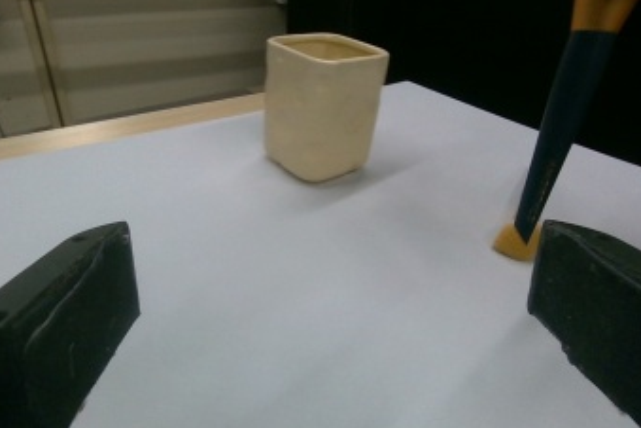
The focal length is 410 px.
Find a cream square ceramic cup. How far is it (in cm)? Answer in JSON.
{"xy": [326, 69], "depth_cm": 30.1}
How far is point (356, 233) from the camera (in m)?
0.310
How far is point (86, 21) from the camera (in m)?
1.307
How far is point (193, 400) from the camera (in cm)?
19.4
